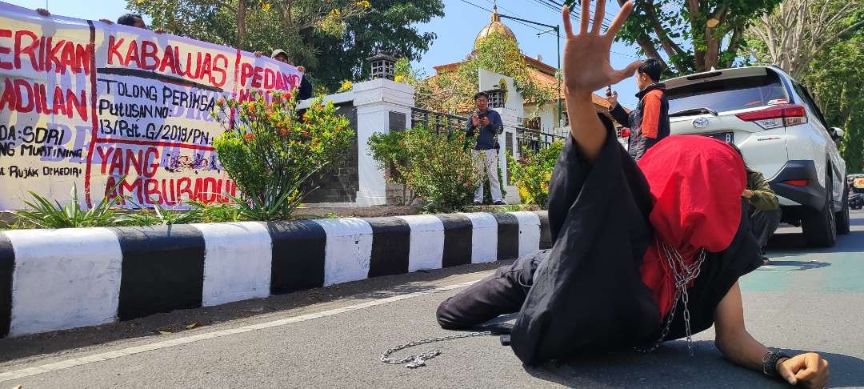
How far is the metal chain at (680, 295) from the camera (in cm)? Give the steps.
Endpoints: (664, 243), (648, 352)
Physical span ~ 37.8 cm
Span in pixels = sqrt((664 - 648)**2 + (352 - 243)**2) = 110 px
Focal length ~ 630 px
Distance = focal length * physical span / span in pixels = 630 * 37.8 / 110 = 216.5 cm
